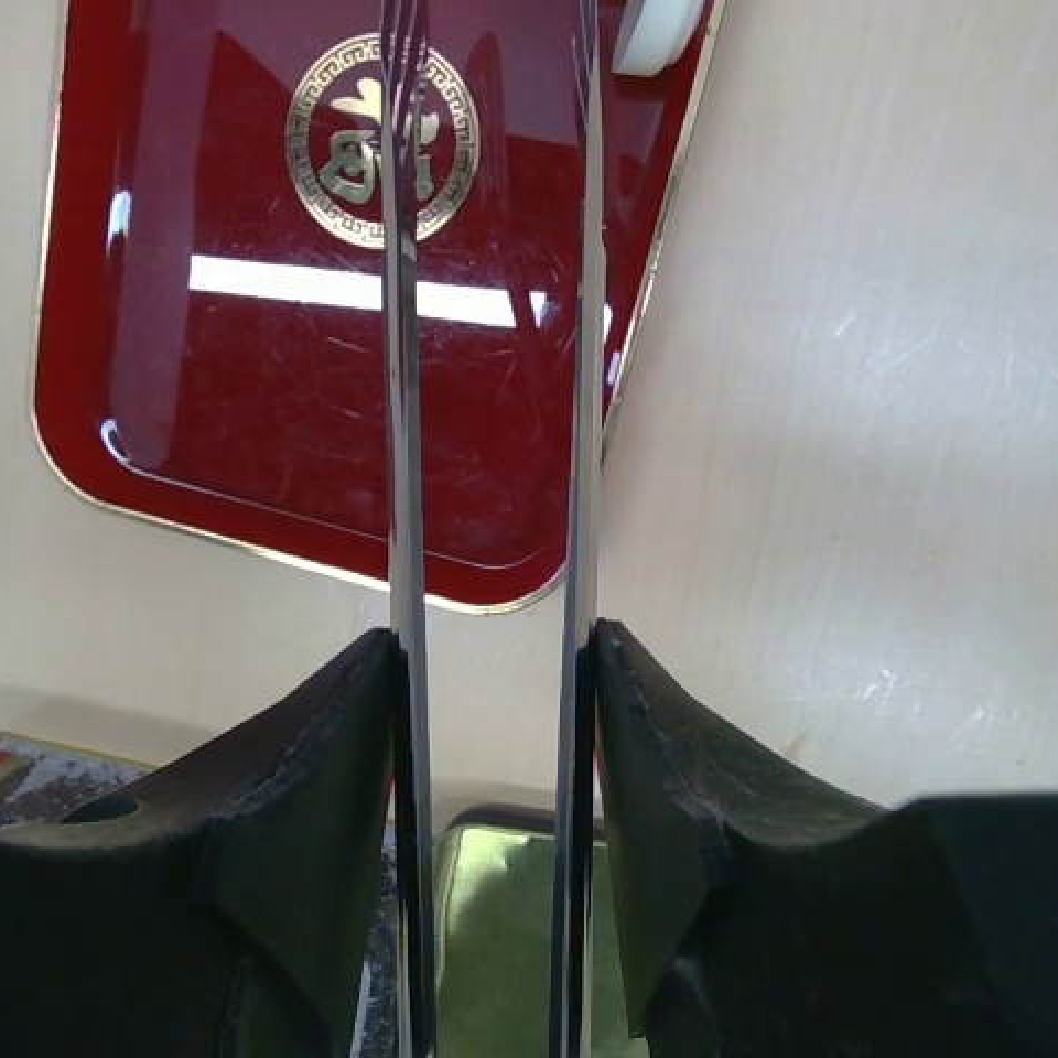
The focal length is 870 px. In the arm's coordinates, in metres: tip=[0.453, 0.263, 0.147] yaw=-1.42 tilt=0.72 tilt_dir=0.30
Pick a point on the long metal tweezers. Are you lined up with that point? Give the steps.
Long metal tweezers: at (589, 483)
Where the gripper would land, going straight down: (558, 542)
Error right in the image ≈ 0.010 m
Error up in the image ≈ 0.017 m
Image right, in the arm's axes = (cos(yaw), sin(yaw)) = (cos(-1.42), sin(-1.42)) = (0.150, -0.989)
Image up, in the arm's axes = (-sin(yaw), cos(yaw)) = (0.989, 0.150)
Move = error right × image right + error up × image up = 0.010 × (0.150, -0.989) + 0.017 × (0.989, 0.150) = (0.018, -0.007) m
Target = tip + move = (0.453, 0.263) + (0.018, -0.007) = (0.471, 0.256) m
Distance to move = √(0.018² + (-0.007)²) = 0.019 m
Lined up (within 0.02 m)? 0.019 < 0.02, so yes
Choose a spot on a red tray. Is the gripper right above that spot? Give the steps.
Red tray: at (210, 386)
Where the gripper would land, going straight down: (558, 542)
Error right in the image ≈ -0.105 m
Error up in the image ≈ 0.047 m
Image right, in the arm's axes = (cos(yaw), sin(yaw)) = (cos(-1.42), sin(-1.42)) = (0.150, -0.989)
Image up, in the arm's axes = (-sin(yaw), cos(yaw)) = (0.989, 0.150)
Move = error right × image right + error up × image up = -0.105 × (0.150, -0.989) + 0.047 × (0.989, 0.150) = (0.031, 0.111) m
Target = tip + move = (0.453, 0.263) + (0.031, 0.111) = (0.484, 0.374) m
Distance to move = √(0.031² + 0.111²) = 0.115 m
Lined up (within 0.02 m)? 0.115 ≥ 0.02, so no
